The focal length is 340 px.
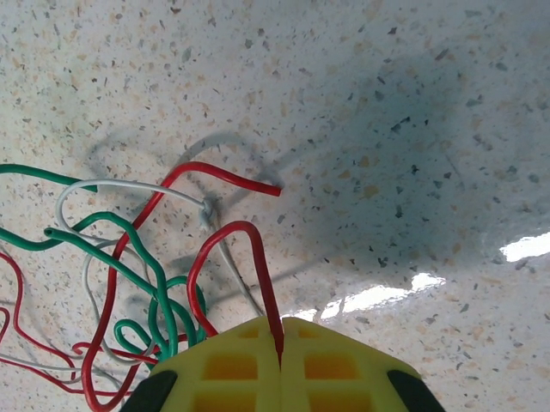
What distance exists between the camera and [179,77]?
106 millimetres

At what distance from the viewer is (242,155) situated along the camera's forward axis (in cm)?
10.8

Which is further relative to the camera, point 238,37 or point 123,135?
point 123,135

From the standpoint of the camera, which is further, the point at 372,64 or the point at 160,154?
the point at 160,154

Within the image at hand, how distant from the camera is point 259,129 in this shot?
0.10 meters

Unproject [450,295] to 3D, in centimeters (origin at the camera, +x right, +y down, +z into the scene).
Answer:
(5.2, 2.6, 10.0)

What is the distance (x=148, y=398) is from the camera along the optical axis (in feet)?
0.18

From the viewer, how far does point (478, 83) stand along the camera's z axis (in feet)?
0.27

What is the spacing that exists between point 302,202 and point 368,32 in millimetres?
50

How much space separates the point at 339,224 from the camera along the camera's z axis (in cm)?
10.5

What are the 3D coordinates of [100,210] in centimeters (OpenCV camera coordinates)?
(-7.1, 0.1, 13.5)

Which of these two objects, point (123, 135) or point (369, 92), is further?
point (123, 135)

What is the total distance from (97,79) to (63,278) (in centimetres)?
9.6

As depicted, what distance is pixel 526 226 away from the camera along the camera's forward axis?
0.288ft

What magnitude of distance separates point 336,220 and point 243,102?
46mm

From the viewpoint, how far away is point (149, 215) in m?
0.13

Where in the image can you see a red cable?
[228, 229]

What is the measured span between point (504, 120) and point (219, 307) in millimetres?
110
